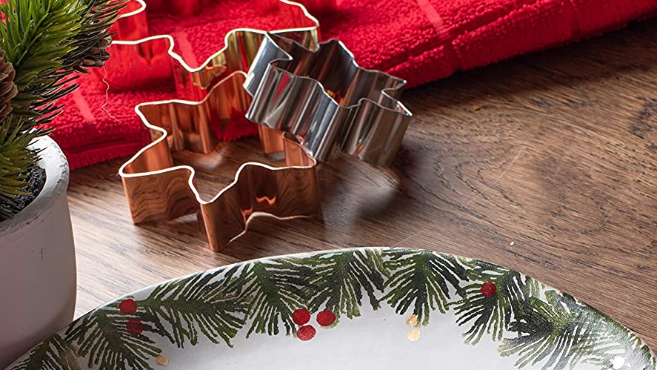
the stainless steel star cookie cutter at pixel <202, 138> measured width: 7 cm
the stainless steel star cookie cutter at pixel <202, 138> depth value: 80 cm
